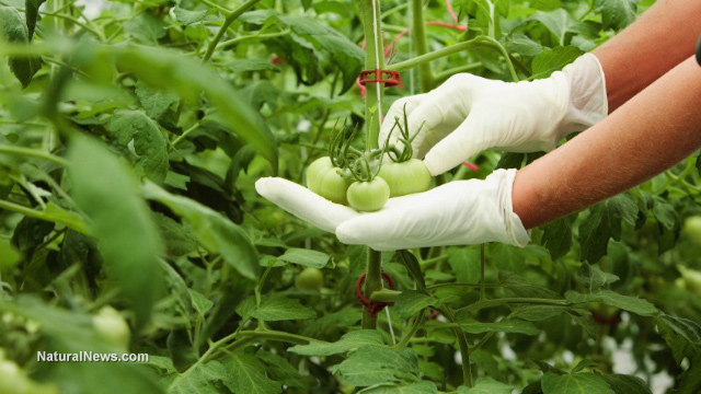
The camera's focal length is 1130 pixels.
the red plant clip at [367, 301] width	33 millimeters
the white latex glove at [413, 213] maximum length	224 millimeters
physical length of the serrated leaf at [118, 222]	92 millimeters
